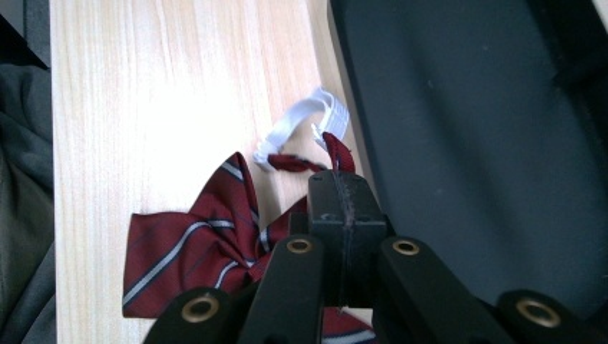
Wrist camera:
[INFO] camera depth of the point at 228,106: 21 centimeters
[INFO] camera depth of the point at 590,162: 20 centimeters
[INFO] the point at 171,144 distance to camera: 21 centimeters
